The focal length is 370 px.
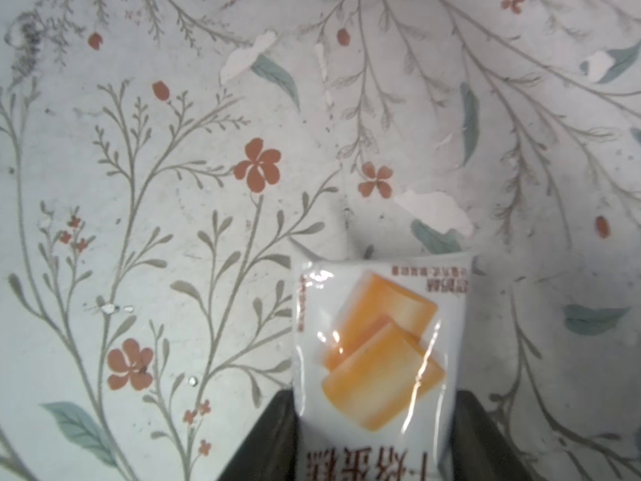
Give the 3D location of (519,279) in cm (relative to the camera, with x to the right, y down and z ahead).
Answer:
(7.6, 1.4, 13.1)

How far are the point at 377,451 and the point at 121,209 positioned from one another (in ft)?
0.399

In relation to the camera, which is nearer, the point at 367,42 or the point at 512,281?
the point at 512,281

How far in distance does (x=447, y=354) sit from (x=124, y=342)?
0.367 feet

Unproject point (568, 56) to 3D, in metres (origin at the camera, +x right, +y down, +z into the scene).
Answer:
(0.111, -0.077, 0.144)

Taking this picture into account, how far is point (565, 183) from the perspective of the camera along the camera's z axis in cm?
13.5

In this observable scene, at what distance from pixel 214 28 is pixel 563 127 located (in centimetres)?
15.6

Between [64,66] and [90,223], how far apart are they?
6.6 centimetres

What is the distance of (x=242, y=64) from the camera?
0.512 feet

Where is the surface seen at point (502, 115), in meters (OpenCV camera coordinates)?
(0.077, -0.049, 0.142)

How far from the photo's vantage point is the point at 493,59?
146mm

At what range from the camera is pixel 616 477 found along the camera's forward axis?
11.8 centimetres

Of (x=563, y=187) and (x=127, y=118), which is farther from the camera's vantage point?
(x=127, y=118)

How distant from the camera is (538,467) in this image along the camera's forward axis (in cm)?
12.1

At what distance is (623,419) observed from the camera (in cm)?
12.1

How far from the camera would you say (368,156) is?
14.4cm

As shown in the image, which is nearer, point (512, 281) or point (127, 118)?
point (512, 281)

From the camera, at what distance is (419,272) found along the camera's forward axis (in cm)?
9.1

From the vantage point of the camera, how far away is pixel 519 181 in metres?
0.137

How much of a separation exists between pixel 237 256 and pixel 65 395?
0.224 ft

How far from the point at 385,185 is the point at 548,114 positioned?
0.077 m
